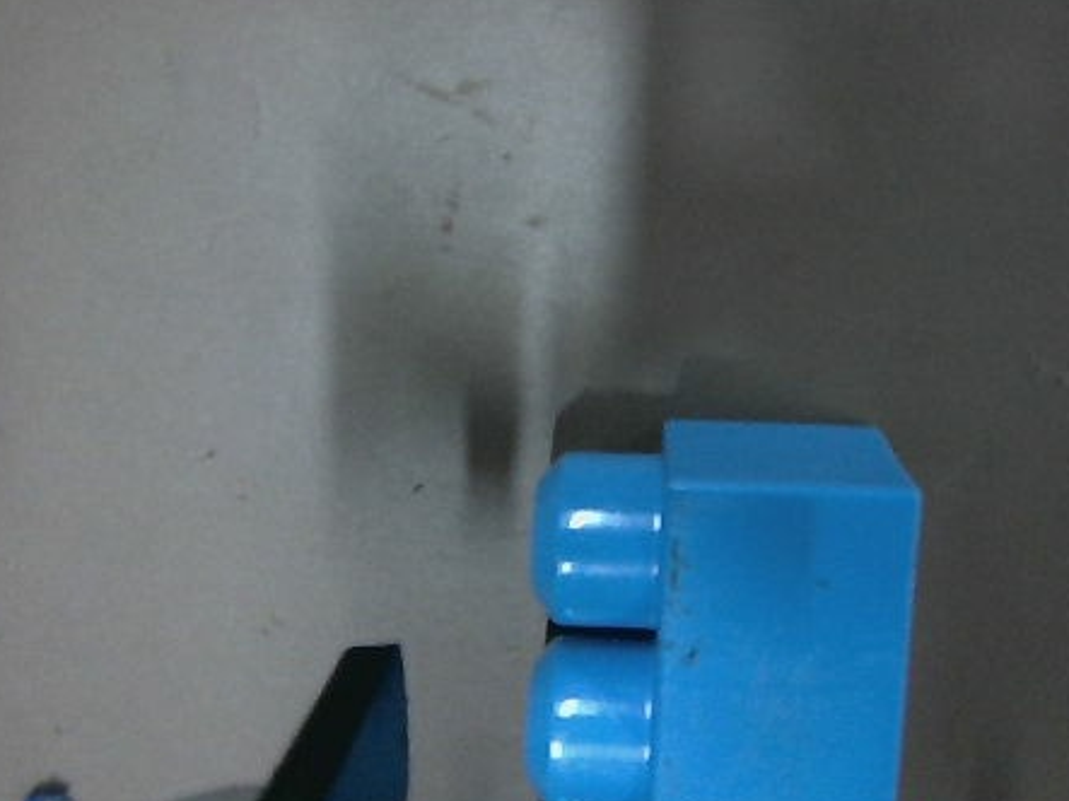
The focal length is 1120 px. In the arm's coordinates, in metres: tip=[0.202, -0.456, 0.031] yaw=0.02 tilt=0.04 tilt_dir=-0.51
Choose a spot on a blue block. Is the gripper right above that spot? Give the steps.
Blue block: pixel (727, 570)
Where the gripper would land: (749, 640)
Offset right in the image: about -0.004 m
Offset up in the image: about 0.011 m
Image right, in the arm's axes = (cos(yaw), sin(yaw)) = (cos(0.02), sin(0.02)) = (1.000, 0.020)
Image up, in the arm's axes = (-sin(yaw), cos(yaw)) = (-0.020, 1.000)
Move = offset right * image right + offset up * image up = -0.004 * (1.000, 0.020) + 0.011 * (-0.020, 1.000) = (-0.004, 0.011) m
New position = tip + move = (0.202, -0.456) + (-0.004, 0.011) = (0.198, -0.445) m
Length of the move = sqrt((-0.004)^2 + 0.011^2) = 0.012 m
Lined up (within 0.02 m)? 0.012 < 0.02, so yes
